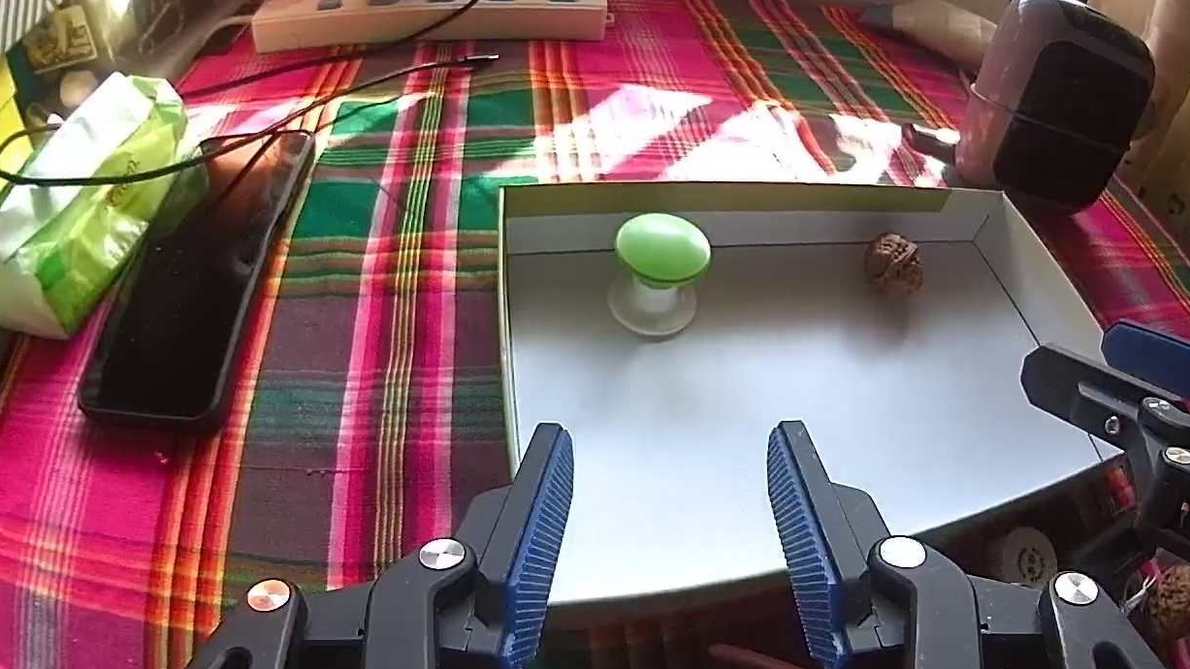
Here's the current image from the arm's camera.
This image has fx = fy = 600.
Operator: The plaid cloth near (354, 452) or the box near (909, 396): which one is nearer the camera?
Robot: The plaid cloth.
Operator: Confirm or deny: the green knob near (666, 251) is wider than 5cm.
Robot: No.
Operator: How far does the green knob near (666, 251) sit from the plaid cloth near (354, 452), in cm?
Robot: ~12.4cm.
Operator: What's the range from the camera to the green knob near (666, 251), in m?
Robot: ~0.204m.
